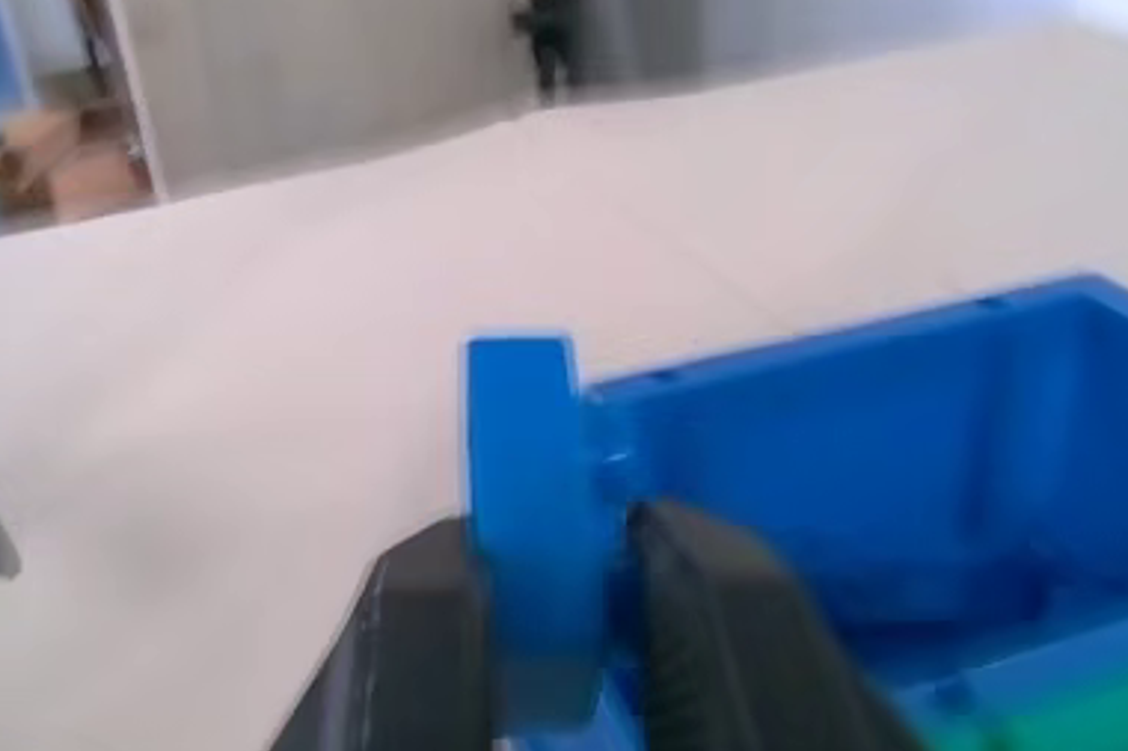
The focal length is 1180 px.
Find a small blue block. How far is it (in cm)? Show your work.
Location: (535, 523)
Edge pixels: (516, 337), (574, 725)
Apparent span = sqrt((574 - 516)**2 + (725 - 337)**2) = 392 px
Real span ~ 3.4 cm
Distance = focal length * real span / apparent span = 1180 * 3.4 / 392 = 10.2 cm
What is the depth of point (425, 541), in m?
0.091
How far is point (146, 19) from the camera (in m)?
1.032
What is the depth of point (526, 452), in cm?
9.8
